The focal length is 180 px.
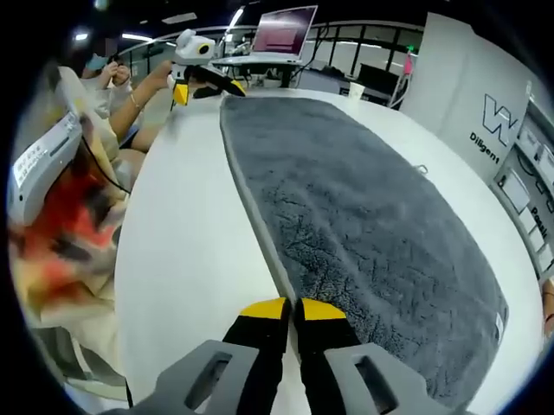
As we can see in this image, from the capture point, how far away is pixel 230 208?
16.9 cm

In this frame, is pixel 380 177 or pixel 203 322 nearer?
pixel 203 322

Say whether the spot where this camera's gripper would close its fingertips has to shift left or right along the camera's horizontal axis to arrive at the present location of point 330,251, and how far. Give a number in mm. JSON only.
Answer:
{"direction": "right", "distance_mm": 24}

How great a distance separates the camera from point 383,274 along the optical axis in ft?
0.444

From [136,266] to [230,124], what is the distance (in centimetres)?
27.2

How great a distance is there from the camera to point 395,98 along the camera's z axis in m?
1.868

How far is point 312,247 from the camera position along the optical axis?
14.7 cm

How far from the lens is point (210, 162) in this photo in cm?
21.4

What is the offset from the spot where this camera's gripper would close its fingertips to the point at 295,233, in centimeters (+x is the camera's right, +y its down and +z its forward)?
(-0.4, -4.0, 2.7)

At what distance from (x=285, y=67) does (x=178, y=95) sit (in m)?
0.426

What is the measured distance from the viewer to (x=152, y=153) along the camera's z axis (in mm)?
222

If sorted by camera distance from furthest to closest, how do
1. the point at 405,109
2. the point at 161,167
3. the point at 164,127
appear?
1. the point at 405,109
2. the point at 164,127
3. the point at 161,167

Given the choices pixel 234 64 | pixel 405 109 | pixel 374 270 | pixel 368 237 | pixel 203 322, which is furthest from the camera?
pixel 405 109

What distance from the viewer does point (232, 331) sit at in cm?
6.9

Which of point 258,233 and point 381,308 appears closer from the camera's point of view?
point 381,308

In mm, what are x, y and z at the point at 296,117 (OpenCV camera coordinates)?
(20, -202, 337)

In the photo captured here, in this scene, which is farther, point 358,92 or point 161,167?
point 358,92

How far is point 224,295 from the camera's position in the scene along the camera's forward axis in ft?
0.382

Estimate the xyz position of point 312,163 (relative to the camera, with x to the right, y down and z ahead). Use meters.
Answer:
(0.034, -0.066, 0.226)

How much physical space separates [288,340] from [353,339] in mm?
54

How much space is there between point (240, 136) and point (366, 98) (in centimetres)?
245.3

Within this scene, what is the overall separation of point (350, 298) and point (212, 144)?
26.3 cm

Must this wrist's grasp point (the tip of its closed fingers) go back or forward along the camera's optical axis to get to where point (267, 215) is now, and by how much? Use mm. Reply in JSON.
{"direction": "forward", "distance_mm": 37}

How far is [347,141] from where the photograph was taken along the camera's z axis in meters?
0.293

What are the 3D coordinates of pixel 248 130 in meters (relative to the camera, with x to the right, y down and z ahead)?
(-0.063, -0.139, 0.273)

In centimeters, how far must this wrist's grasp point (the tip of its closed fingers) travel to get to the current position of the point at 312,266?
2.0

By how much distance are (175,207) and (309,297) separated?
0.150 meters
